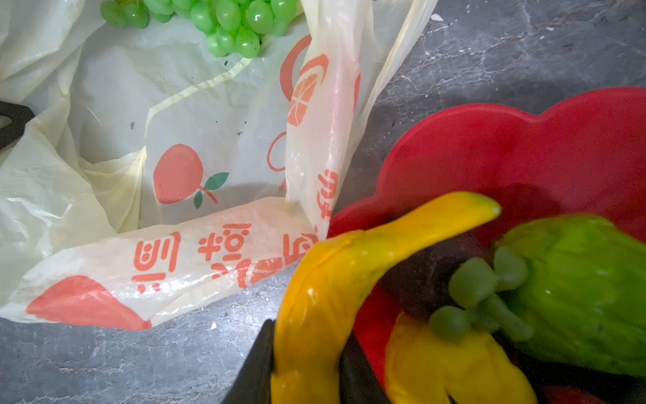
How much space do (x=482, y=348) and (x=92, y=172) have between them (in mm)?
323

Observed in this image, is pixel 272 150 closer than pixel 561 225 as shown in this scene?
No

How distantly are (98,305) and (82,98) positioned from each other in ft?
0.770

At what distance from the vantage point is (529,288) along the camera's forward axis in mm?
99

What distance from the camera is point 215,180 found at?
0.198 m

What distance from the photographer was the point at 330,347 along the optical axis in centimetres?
7.3

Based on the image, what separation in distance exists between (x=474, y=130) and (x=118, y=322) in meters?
0.214

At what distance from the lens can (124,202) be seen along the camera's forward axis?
0.205 meters

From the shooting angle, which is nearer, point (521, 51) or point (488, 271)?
point (488, 271)

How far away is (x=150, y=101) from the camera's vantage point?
0.217m

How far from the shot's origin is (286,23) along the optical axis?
0.176 m

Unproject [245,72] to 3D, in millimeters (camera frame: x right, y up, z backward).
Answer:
(-57, 109, -202)

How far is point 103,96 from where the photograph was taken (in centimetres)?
23.2

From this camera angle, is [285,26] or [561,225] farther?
[285,26]

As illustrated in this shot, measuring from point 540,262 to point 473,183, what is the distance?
0.057 meters

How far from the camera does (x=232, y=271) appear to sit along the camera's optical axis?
11.7cm

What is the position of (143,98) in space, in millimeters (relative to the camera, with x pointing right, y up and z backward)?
(-161, 95, -220)
